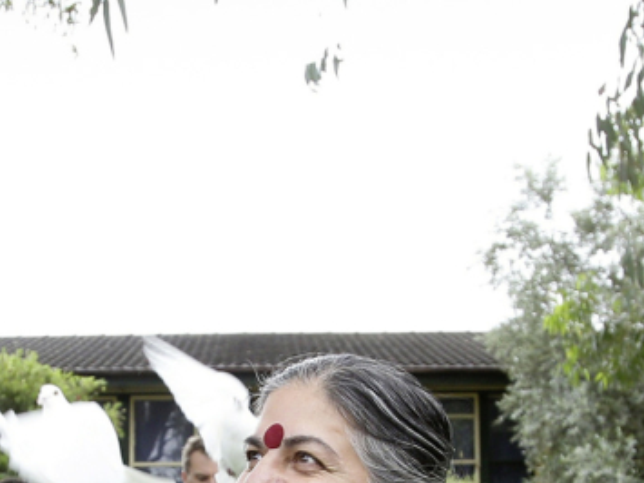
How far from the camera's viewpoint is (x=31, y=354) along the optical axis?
42.1 ft

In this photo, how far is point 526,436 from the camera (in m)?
16.4

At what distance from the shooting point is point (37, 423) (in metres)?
4.09

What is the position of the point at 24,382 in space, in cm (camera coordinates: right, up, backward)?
(-278, -131, -1222)

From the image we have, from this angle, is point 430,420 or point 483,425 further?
point 483,425

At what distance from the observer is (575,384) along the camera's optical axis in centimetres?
1555

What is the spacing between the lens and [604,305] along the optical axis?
14315 mm

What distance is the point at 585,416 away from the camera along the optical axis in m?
15.7

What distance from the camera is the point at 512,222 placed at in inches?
695

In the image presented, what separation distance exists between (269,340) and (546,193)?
16.6ft

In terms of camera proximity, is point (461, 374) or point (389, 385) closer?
point (389, 385)

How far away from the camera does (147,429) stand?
16657mm

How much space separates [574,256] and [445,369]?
7.25ft

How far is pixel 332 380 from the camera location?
1820mm

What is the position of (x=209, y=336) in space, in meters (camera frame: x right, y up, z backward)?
(-1.73, -1.47, -20.21)

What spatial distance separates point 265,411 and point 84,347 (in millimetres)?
17494

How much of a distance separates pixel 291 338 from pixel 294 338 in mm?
64

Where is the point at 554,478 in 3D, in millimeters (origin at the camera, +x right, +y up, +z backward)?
(2863, -2919, -16161)

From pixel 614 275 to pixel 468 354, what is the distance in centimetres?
315

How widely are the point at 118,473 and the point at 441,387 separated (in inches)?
543
